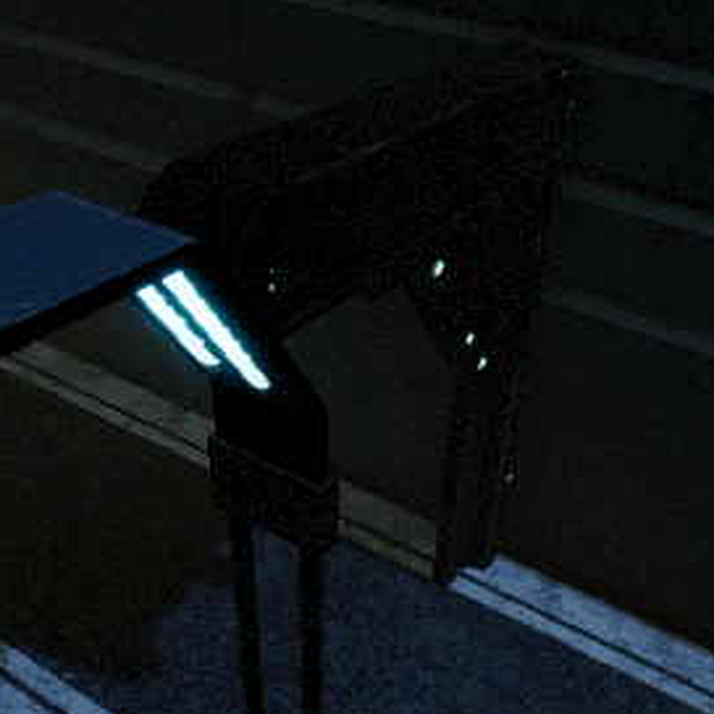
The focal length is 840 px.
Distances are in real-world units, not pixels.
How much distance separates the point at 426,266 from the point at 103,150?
5.25 meters

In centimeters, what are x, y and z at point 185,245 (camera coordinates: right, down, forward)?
(-29, -18, 149)

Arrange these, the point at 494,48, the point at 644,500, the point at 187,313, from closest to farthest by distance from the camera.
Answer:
the point at 187,313
the point at 494,48
the point at 644,500

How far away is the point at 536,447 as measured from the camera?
791 cm

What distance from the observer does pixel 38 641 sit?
763 cm

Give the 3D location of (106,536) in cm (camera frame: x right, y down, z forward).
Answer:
(-252, 187, 875)

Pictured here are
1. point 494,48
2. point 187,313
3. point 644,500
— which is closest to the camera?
point 187,313

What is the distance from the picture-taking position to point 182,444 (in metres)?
10.0

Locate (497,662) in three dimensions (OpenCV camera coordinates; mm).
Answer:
(1303, 2813, 7418)

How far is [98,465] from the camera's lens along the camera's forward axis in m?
9.70

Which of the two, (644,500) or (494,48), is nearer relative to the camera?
(494,48)

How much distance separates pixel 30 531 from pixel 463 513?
14.6 ft

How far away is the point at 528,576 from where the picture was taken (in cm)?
832

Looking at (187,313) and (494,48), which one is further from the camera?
(494,48)

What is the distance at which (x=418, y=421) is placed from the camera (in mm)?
8667

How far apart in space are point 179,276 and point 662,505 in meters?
6.71

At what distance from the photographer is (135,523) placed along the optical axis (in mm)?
8917

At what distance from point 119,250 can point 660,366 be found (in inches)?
230

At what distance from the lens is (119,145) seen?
9355 mm

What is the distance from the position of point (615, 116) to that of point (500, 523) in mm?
3968

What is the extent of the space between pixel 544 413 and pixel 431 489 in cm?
185

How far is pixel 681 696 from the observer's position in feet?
23.3
